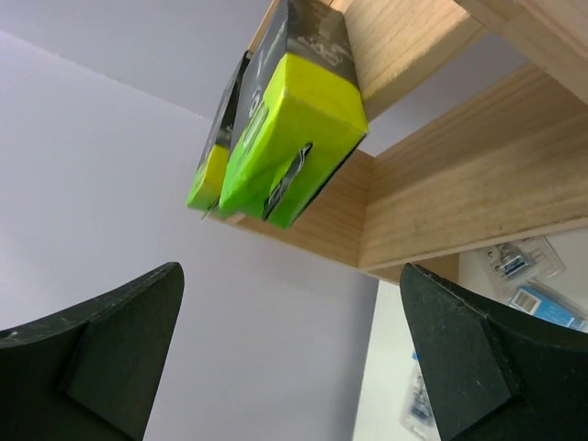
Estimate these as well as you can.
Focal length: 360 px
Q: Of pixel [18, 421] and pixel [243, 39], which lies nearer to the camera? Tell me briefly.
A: Of pixel [243, 39] and pixel [18, 421], the one nearer the lens is pixel [18, 421].
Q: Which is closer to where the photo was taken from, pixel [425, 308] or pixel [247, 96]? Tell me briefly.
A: Out of pixel [425, 308] and pixel [247, 96], closest to the camera is pixel [425, 308].
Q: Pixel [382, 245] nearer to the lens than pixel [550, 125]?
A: no
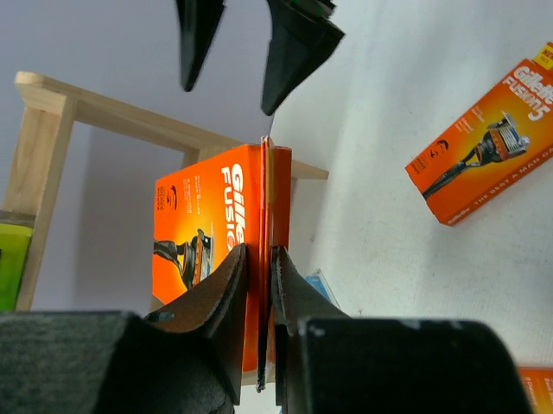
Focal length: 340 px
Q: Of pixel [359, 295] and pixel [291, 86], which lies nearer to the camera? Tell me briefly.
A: Of pixel [291, 86] and pixel [359, 295], the one nearer the lens is pixel [291, 86].
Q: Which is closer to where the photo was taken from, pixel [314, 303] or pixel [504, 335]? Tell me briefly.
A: Out of pixel [314, 303] and pixel [504, 335], closest to the camera is pixel [314, 303].
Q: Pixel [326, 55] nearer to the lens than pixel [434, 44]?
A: yes
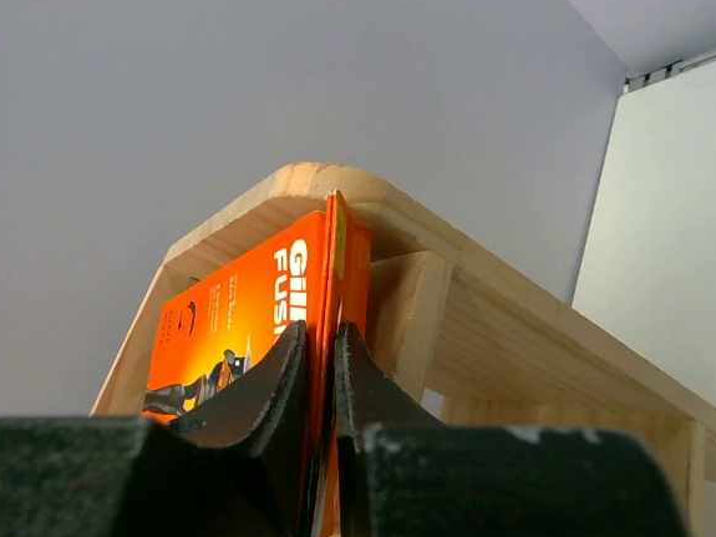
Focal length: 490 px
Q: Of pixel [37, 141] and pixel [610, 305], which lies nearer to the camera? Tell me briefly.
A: Of pixel [610, 305] and pixel [37, 141], the one nearer the lens is pixel [37, 141].
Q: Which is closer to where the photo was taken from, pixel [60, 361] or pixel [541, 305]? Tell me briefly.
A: Out of pixel [60, 361] and pixel [541, 305], closest to the camera is pixel [541, 305].
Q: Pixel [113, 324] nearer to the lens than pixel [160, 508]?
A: no
